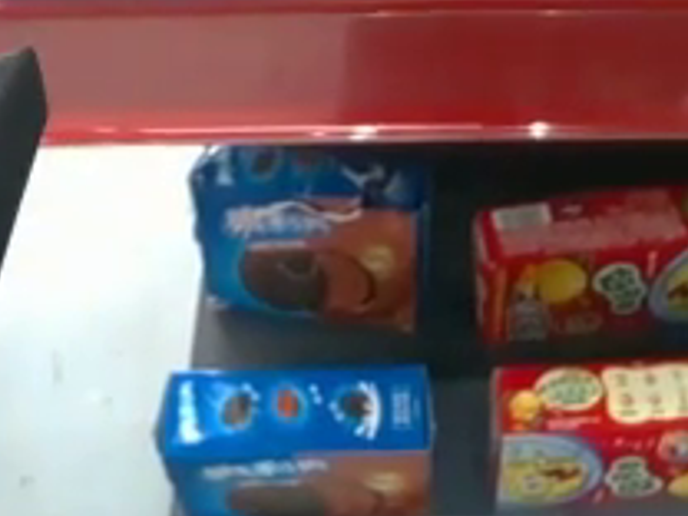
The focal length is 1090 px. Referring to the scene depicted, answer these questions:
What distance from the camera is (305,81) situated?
281 mm

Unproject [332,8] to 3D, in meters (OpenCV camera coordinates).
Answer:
(-0.003, -0.063, 0.268)

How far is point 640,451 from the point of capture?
539 millimetres

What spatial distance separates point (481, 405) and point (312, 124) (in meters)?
0.347

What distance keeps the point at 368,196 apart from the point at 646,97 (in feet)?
1.046

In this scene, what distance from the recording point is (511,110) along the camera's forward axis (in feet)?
0.933

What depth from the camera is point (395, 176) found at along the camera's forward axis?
0.597 meters

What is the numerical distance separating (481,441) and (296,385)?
116 mm

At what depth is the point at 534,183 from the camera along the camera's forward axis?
0.632 meters

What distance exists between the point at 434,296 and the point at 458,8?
39.1 centimetres

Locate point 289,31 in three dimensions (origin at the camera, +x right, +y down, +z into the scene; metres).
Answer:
(-0.014, -0.058, 0.272)

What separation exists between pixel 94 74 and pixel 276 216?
0.323m

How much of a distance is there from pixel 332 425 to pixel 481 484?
10.0cm

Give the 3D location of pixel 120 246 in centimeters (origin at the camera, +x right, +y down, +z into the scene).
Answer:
(-25.3, -1.5, 123.9)

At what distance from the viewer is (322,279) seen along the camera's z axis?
63.0cm

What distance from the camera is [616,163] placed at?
2.060 ft

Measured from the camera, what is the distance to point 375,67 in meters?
0.278

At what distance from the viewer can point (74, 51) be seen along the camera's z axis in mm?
278
